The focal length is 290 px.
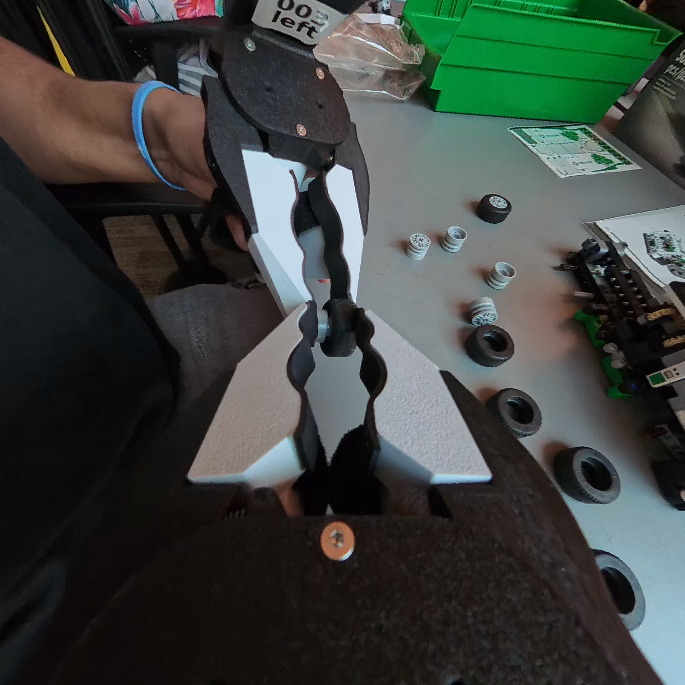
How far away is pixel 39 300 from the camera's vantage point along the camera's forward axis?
0.173 meters

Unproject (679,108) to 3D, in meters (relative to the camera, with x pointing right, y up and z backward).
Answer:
(0.423, 0.293, -0.361)

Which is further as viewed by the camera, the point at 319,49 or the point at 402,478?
the point at 319,49

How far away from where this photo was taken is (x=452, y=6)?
0.445 metres

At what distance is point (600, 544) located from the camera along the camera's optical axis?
0.158 metres

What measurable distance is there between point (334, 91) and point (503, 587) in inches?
8.79

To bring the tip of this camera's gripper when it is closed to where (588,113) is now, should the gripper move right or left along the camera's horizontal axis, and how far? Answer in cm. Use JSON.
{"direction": "right", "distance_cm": 36.4}

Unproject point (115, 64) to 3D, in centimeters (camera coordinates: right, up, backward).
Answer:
(-30.1, 37.0, -38.2)

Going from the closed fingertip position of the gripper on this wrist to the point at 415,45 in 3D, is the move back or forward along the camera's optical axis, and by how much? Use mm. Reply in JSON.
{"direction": "forward", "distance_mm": 239}

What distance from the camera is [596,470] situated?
0.169 meters

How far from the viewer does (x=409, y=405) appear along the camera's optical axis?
3.20 inches

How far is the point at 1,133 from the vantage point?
0.232 meters

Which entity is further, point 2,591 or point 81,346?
point 81,346

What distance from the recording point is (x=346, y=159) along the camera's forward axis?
0.173 metres

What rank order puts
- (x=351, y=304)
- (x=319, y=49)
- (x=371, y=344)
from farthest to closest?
(x=319, y=49)
(x=351, y=304)
(x=371, y=344)

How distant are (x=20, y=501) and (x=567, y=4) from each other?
34.18 inches

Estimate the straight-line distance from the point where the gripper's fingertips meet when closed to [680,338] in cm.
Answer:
20.4

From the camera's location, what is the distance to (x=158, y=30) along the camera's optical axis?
2.094ft

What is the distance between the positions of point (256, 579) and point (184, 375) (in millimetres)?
310

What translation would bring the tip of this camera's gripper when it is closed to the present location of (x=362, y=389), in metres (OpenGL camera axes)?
(0.014, -0.045, -0.034)

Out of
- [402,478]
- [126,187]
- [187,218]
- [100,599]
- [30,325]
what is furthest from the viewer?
[187,218]

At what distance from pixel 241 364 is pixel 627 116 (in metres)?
0.633

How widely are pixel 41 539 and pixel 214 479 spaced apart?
0.178 metres

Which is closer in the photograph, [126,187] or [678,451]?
[678,451]

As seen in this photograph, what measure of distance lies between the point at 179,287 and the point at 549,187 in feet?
3.595

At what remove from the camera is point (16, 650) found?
0.157 meters

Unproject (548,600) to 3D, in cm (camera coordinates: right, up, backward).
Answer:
(3.1, -3.8, -4.3)
